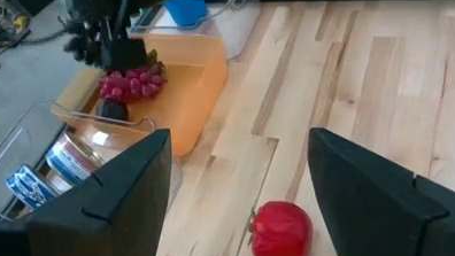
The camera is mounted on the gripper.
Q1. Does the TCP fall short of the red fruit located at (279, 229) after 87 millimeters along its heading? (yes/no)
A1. yes

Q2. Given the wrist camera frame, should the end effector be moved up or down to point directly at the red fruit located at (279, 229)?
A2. down

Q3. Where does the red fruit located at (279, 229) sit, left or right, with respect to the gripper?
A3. right

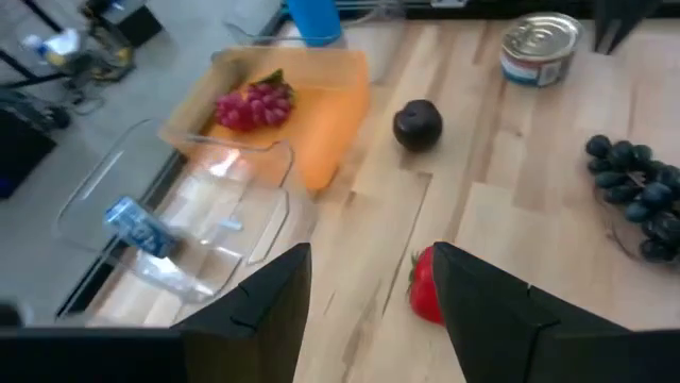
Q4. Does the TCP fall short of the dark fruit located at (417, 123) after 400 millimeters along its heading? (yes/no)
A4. no

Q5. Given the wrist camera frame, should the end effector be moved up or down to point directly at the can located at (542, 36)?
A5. up

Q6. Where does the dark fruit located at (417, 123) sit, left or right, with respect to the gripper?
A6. right

